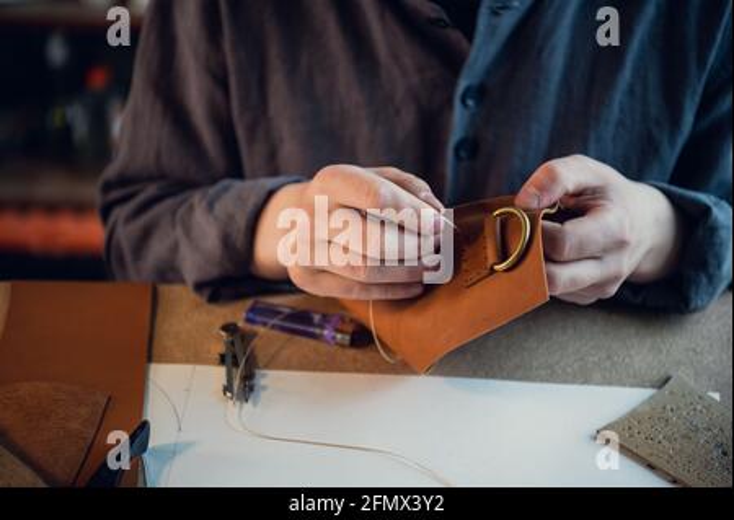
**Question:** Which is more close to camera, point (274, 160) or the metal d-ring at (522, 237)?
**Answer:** The metal d-ring at (522, 237), it seems.

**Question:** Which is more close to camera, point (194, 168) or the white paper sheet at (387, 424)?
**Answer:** The white paper sheet at (387, 424), it seems.

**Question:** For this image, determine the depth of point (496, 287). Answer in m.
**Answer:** That's 0.565 m.

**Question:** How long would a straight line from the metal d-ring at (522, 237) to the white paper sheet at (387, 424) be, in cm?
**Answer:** About 15.2 cm.

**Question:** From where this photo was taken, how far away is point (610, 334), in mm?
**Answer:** Close to 692 mm.

